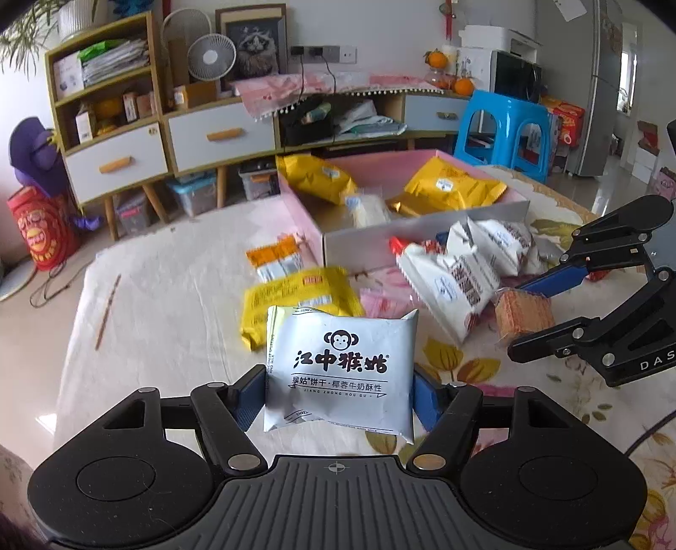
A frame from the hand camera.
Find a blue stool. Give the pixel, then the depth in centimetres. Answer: 508,127, 100.6cm
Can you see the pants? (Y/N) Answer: N
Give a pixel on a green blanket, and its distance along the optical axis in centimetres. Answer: Not in the image
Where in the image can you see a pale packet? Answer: 368,210
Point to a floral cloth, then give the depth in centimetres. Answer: 169,305, 26.1cm
